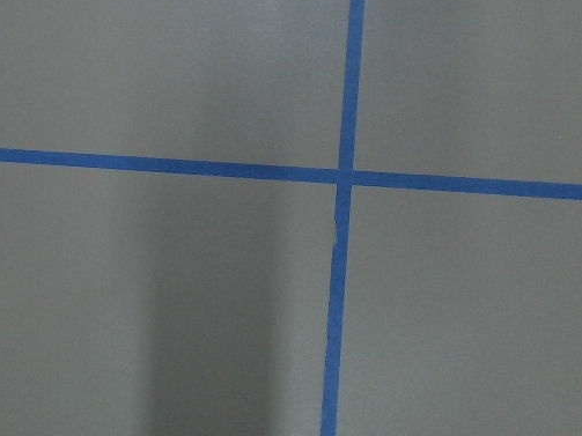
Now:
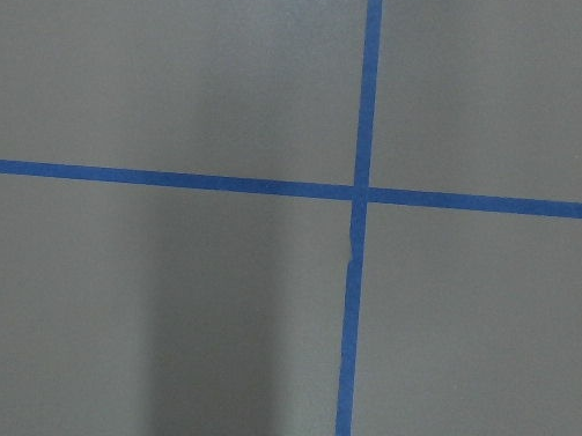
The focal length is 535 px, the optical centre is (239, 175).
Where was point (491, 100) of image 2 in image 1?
[474, 81]
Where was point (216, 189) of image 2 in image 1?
[203, 173]
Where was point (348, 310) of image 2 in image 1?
[334, 293]
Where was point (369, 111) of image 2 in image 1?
[353, 95]
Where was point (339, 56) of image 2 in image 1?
[323, 40]
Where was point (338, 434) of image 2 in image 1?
[324, 416]
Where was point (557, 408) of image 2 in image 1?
[543, 389]
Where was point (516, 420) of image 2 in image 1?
[502, 401]
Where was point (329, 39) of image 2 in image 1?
[313, 24]
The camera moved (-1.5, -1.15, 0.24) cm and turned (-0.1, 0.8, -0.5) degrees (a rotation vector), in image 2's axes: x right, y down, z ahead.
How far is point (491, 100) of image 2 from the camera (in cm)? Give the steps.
In image 1: (474, 81)
Lens distortion: small
With the camera's turn undone = (474, 81) rotated by (0.1, -0.8, 0.5) degrees = (466, 83)
Disparity in x = 466 − 491 = -25 px
Pixels from centre = 466 − 239 = 227 px
Depth = (focal length × move right − pixels from centre × move ahead) ÷ disparity = (535 × (-1.5) − 227 × 0.24) ÷ (-25) = (-802.5 − 54.48) ÷ (-25) = -856.98 ÷ (-25) = 34.3 cm
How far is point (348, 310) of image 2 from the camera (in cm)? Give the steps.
In image 1: (334, 293)
Lens distortion: small
With the camera's turn undone = (334, 293) rotated by (0.1, -0.8, 0.5) degrees = (325, 293)
Disparity in x = 325 − 348 = -23 px
Pixels from centre = 325 − 239 = 86 px
Depth = (focal length × move right − pixels from centre × move ahead) ÷ disparity = (535 × (-1.5) − 86 × 0.24) ÷ (-23) = (-802.5 − 20.64) ÷ (-23) = -823.14 ÷ (-23) = 35.8 cm
